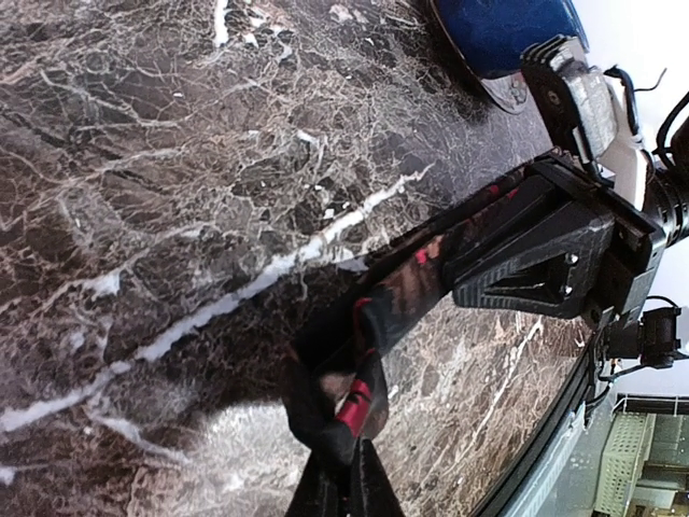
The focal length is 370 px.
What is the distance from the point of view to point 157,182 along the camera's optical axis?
10.7 cm

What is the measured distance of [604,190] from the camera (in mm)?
156

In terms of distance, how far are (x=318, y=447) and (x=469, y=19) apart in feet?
0.81

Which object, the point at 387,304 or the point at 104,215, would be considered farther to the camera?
the point at 387,304

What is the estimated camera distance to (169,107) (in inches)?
4.34

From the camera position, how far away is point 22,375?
0.249ft

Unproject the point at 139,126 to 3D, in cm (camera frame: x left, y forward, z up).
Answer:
(6.4, 10.4, 4.4)

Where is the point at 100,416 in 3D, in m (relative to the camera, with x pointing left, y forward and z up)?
(0.071, 0.090, -0.047)

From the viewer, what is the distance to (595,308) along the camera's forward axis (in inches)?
6.38

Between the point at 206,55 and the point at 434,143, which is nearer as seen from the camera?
the point at 206,55

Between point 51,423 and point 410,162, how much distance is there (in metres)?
0.19

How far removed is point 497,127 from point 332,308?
221mm

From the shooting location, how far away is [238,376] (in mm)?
121

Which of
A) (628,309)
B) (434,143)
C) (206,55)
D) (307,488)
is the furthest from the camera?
(434,143)

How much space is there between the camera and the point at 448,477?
0.20 m

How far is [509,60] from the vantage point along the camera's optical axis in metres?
0.20
